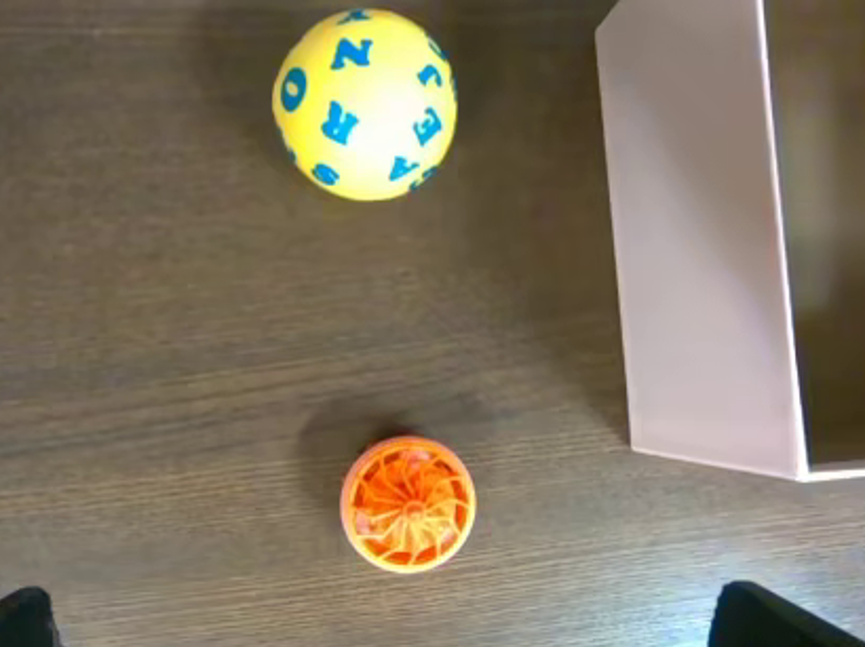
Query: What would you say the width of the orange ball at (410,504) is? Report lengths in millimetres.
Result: A gripper closing on the orange ball at (410,504) needs an opening of about 52 mm.
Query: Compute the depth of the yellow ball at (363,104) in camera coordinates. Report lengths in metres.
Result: The distance between the lens and the yellow ball at (363,104) is 0.225 m.
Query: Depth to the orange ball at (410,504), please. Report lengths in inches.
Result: The orange ball at (410,504) has a depth from the camera of 10.1 in.
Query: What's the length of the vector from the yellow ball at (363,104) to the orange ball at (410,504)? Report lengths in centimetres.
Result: Going straight from the yellow ball at (363,104) to the orange ball at (410,504) covers 14.2 cm.
